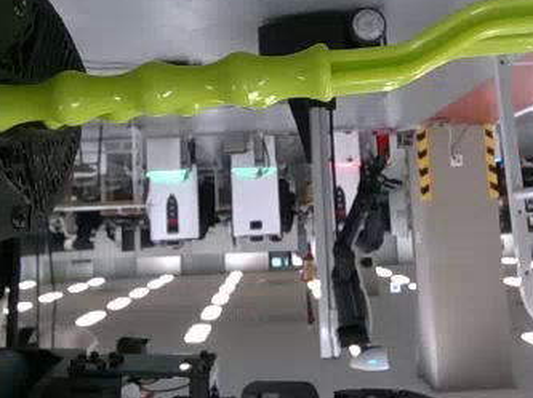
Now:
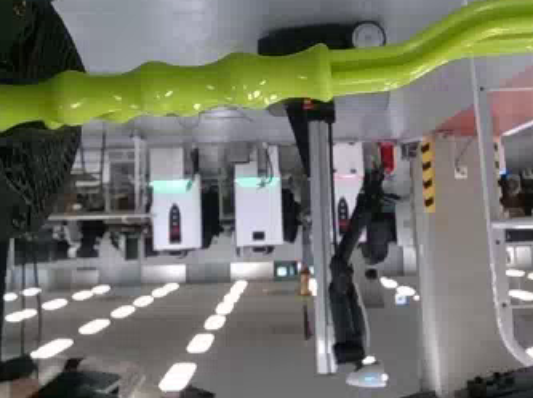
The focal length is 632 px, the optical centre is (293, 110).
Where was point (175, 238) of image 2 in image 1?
[172, 229]
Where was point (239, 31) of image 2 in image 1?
[239, 18]
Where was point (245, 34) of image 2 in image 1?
[245, 21]
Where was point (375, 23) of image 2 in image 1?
[375, 9]
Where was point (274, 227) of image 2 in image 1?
[271, 217]
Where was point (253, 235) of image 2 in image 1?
[250, 225]
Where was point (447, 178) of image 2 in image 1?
[443, 165]
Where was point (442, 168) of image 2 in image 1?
[438, 156]
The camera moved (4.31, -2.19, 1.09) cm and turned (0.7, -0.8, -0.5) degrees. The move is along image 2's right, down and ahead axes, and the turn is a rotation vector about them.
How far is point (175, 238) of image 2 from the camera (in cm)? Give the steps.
Same point in image 1: (172, 229)
Lens distortion: small
With the camera's turn undone = (172, 229) rotated by (-0.7, 0.8, 0.5) degrees = (180, 236)
Shift in x = 180 − 175 = 5 px, too small to triangulate
Estimated depth ≈ 624.9 cm
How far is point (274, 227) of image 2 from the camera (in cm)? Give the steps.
Same point in image 1: (271, 217)
Lens distortion: small
With the camera's turn undone = (271, 217) rotated by (-0.7, 0.8, 0.5) degrees = (279, 225)
Shift in x = 279 − 274 = 5 px, too small to triangulate
Estimated depth ≈ 615.1 cm
